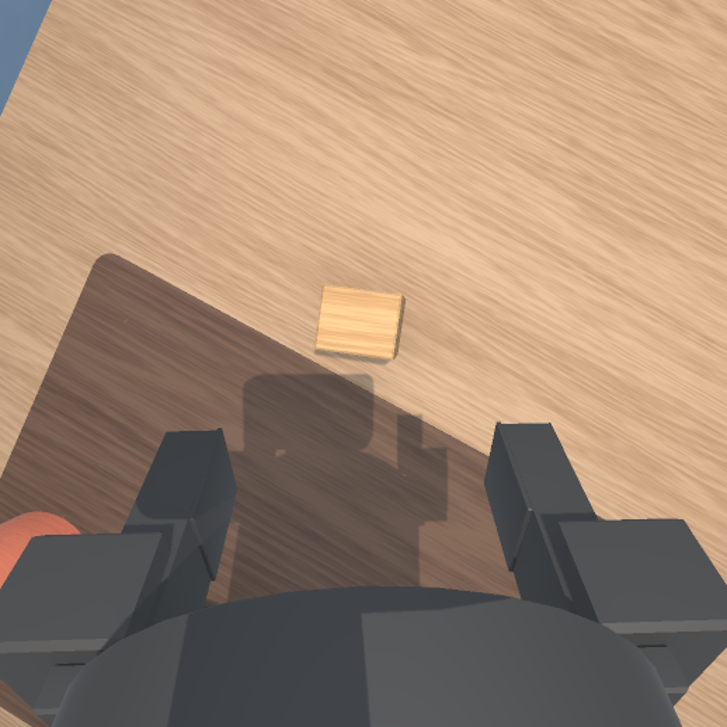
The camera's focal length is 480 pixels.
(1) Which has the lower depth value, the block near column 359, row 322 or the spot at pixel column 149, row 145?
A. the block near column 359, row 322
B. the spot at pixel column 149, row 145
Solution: A
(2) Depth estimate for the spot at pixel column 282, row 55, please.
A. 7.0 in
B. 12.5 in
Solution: B
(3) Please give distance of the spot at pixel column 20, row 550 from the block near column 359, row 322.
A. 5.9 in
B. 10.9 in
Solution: B
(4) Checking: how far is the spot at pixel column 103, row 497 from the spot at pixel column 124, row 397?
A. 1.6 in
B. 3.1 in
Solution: B
